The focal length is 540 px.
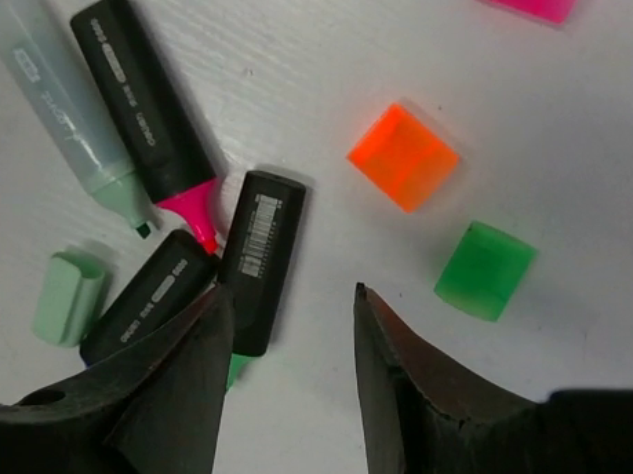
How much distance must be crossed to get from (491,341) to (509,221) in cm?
5.1

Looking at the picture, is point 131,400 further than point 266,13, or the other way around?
point 266,13

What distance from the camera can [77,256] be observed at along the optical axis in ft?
0.75

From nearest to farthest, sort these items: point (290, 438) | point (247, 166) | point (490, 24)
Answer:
point (490, 24) → point (247, 166) → point (290, 438)

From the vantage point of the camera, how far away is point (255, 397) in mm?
246

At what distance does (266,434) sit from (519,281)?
0.13 m

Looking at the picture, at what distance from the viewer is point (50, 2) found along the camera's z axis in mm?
200

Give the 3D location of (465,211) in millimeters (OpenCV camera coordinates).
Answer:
(56, -10, 205)

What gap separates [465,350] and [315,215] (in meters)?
0.08

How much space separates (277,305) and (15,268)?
123 millimetres

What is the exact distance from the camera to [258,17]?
7.55 inches

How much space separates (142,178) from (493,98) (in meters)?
0.13

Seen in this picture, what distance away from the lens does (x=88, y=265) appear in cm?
22.7

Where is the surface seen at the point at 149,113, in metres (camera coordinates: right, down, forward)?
(-0.060, -0.045, 0.194)

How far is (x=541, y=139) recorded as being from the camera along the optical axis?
19.3cm

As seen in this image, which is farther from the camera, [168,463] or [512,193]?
[512,193]

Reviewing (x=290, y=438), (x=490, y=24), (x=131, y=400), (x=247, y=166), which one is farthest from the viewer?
(x=290, y=438)

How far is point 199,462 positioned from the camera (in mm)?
111

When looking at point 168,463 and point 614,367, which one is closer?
point 168,463

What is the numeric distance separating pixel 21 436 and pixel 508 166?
18.4 centimetres

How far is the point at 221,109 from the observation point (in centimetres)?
20.5

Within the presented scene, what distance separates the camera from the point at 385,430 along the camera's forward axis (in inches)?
3.63

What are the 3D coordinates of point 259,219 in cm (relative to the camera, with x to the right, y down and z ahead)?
(-2.1, -0.6, 20.4)
